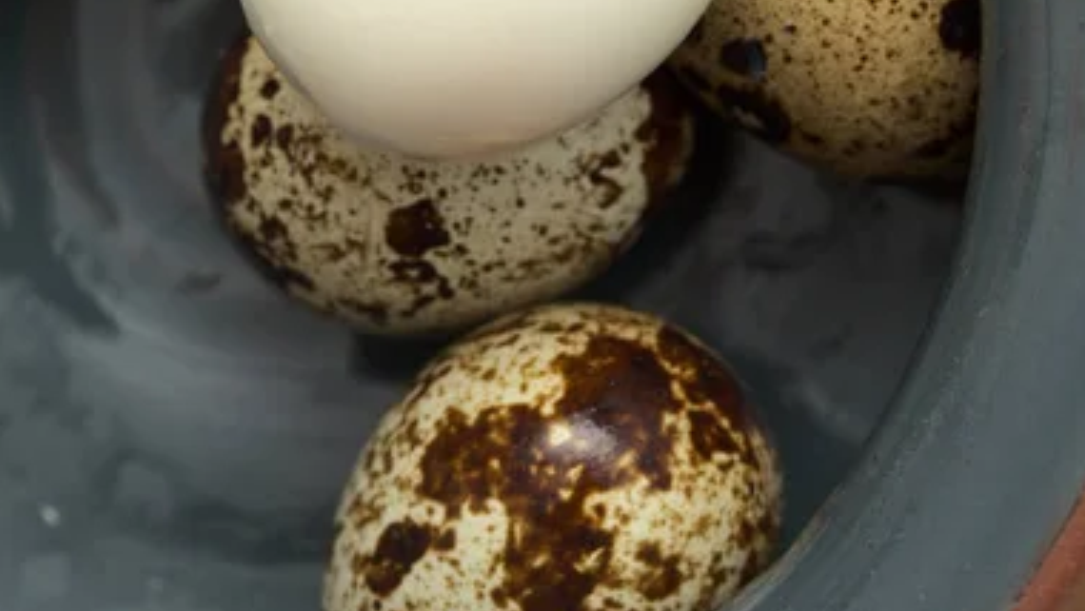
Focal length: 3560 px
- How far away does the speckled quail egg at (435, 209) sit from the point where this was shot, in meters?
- ~0.229 m
